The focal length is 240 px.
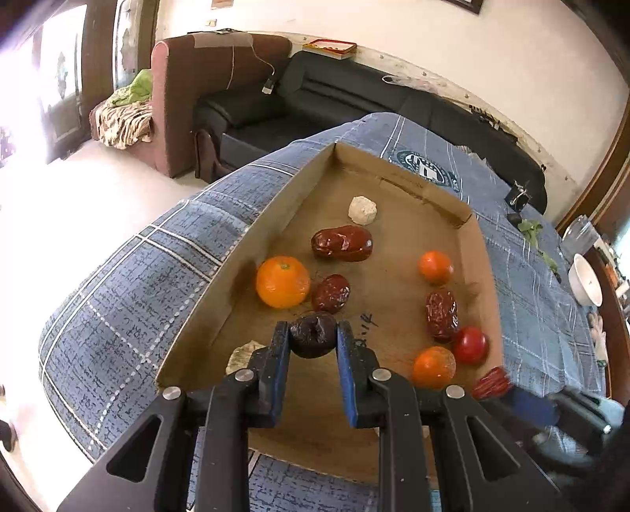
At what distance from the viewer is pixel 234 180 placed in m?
0.227

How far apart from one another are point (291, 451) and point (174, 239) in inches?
6.47

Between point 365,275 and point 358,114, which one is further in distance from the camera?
point 358,114

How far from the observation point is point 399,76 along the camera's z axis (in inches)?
39.53

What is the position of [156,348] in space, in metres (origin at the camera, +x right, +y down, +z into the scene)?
(-0.096, 0.051, 0.118)

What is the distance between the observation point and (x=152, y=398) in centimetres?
9.9

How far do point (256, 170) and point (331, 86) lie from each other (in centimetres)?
132.6

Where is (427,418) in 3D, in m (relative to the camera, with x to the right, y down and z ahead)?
(0.038, 0.051, 0.062)

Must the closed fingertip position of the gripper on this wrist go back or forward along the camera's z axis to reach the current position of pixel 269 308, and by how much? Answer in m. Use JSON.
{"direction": "forward", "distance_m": 0.024}

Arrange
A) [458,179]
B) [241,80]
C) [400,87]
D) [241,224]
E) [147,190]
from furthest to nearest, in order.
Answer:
[147,190], [241,80], [400,87], [458,179], [241,224]

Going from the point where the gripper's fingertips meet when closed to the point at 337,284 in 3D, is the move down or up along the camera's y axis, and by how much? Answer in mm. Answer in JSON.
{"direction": "up", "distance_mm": 22}

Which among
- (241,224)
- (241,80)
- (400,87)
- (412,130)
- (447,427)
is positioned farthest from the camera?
(241,80)

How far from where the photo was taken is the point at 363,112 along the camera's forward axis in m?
1.145

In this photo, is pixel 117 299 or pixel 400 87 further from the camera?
pixel 400 87

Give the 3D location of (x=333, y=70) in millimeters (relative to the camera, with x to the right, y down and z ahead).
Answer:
(116, -1158, 1095)

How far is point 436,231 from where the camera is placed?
0.261 m

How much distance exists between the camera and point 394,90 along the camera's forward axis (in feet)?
3.363

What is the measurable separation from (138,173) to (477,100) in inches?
89.23

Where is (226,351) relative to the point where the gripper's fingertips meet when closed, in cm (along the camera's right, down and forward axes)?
(-5.2, 1.7, 0.1)

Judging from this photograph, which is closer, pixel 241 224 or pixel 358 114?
pixel 241 224

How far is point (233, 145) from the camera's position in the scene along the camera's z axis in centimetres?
103.6

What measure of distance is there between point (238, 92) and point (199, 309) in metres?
1.454

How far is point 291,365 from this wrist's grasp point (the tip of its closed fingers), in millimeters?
29

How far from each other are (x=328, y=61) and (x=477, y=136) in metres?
0.972

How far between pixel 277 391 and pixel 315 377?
69 mm

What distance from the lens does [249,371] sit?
3.10 inches

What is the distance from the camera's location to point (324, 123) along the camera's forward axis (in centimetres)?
121.2
